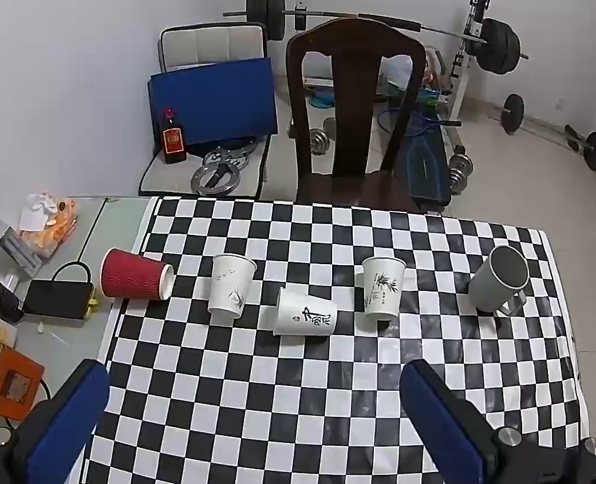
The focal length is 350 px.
Q: distance from camera to the surface at (428, 189)?
A: 159.0 cm.
Q: Estimate how far from the lens the surface at (225, 257) is.
A: 53.9 cm.
Q: Hey, which is nearer the camera, the surface at (377, 56) or the surface at (542, 315)?
A: The surface at (542, 315).
Q: Is it the case that the surface at (48, 420) is closer to the camera than the surface at (53, 333)?
A: Yes.
